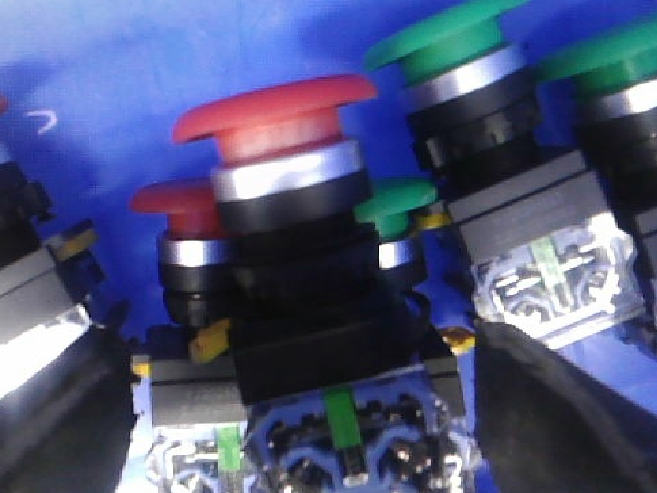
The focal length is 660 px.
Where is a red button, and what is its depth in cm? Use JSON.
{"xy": [184, 201], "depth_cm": 13.7}
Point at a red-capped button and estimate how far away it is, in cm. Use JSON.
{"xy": [260, 125], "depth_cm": 11.4}
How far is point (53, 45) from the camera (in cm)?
16.6
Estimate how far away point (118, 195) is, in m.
0.17
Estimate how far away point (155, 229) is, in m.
0.17
